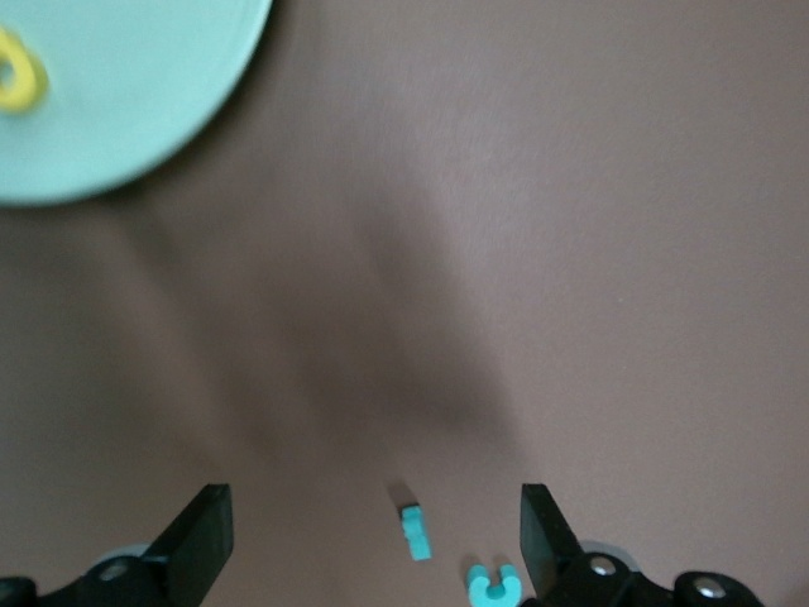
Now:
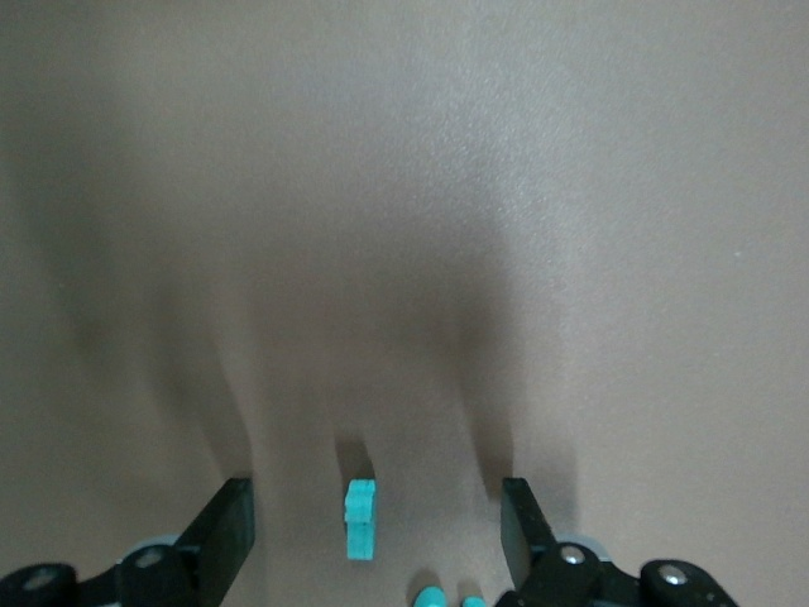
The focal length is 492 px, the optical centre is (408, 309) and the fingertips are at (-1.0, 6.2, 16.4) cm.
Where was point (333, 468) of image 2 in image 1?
[388, 504]
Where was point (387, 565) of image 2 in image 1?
[442, 558]
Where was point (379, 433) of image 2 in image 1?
[414, 475]
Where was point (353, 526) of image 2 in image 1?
[412, 539]
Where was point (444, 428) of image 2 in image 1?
[461, 458]
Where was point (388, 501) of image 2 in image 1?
[432, 517]
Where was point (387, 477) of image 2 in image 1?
[427, 501]
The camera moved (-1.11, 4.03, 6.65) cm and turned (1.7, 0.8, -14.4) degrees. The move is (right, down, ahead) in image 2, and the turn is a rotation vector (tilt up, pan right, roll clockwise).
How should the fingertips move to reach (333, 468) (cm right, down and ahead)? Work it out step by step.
Match in image 1: (388, 504)
Lens distortion: small
Without the rotation = (388, 504) rotated by (-1.7, -0.8, 14.4) degrees = (331, 509)
Parallax in y = 509 - 468 = 41 px
Pixels from centre = 509 - 309 = 200 px
Depth = (focal length * move down - pixels from centre * move ahead) / parallax = (492 * 4.03 - 200 * 6.65) / 41 = (1982.76 - 1330) / 41 = 652.76 / 41 = 15.9 cm
Right of the camera = (x - centre x) * depth / focal length = (333 - 408) * 15.9 / 492 = -2.4 cm
Down from the camera = (y - centre y) * depth / focal length = (468 - 309) * 15.9 / 492 = 5.1 cm
Offset = (right, down, depth) - fingertips = (-2.4, 5.1, 15.9) - (-1.0, 6.2, 16.4) = (-1.4, -1.1, -0.5) cm
If I closed now, would that point be between the fingertips? maybe
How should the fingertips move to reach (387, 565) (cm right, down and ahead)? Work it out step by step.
Match in image 1: (442, 558)
Lens distortion: small, but the shift is too small to rely on once the turn is undone
Estimated depth: about 15.9 cm
Right of the camera = (x - centre x) * depth / focal length = (387 - 408) * 15.9 / 492 = -0.7 cm
Down from the camera = (y - centre y) * depth / focal length = (565 - 309) * 15.9 / 492 = 8.3 cm
Offset = (right, down, depth) - fingertips = (-0.7, 8.3, 15.9) - (-1.0, 6.2, 16.4) = (0.3, 2.1, -0.5) cm
If I closed now, would that point be between the fingertips? no
